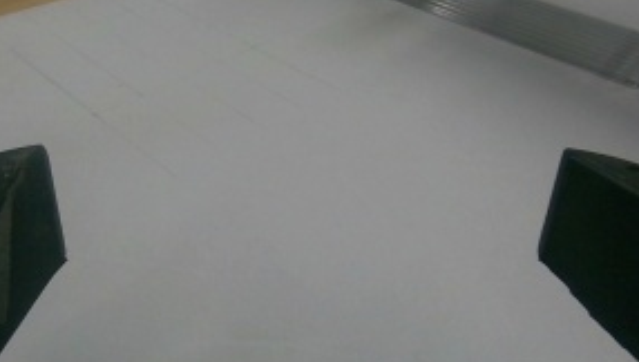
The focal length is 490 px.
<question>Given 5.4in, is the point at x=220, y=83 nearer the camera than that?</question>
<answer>No</answer>
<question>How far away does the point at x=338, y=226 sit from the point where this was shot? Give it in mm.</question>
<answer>About 217mm</answer>
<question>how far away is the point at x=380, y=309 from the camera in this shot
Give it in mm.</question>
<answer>About 188mm</answer>
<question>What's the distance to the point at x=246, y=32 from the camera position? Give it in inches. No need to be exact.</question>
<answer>About 14in</answer>
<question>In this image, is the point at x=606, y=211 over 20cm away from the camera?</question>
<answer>No</answer>
